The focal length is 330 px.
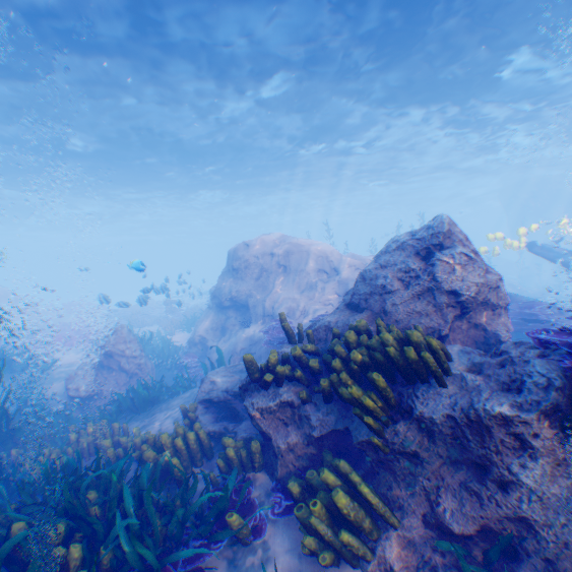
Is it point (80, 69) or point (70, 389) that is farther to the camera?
point (80, 69)

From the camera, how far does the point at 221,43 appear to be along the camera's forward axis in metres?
12.6

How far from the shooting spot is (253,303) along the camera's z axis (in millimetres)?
14147

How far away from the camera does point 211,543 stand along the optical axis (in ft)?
13.6

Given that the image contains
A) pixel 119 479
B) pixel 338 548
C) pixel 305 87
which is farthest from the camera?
pixel 305 87

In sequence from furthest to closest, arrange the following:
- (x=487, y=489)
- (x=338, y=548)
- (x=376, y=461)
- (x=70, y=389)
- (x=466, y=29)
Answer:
(x=466, y=29), (x=70, y=389), (x=376, y=461), (x=338, y=548), (x=487, y=489)

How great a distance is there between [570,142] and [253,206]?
33.5 meters

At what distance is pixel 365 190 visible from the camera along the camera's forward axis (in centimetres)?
4032

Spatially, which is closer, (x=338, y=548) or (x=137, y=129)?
(x=338, y=548)

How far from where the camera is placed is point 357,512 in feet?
11.7

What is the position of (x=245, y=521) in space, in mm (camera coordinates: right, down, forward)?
(-521, 3007, 4066)

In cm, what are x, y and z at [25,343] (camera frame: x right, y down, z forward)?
(-1403, 314, 1716)

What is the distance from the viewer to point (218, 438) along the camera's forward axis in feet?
20.1

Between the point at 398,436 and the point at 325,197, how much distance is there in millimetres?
41513

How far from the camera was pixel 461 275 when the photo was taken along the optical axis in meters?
5.18

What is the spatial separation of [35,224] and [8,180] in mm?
25071

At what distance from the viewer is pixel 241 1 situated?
35.4 feet

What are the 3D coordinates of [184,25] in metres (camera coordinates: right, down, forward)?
(-3.60, -9.18, 11.62)

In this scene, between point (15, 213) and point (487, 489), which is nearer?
point (487, 489)

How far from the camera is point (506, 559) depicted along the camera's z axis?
316 centimetres

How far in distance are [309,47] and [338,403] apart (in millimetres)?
14131

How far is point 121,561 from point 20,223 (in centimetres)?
5720

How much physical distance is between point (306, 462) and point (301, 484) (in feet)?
1.16
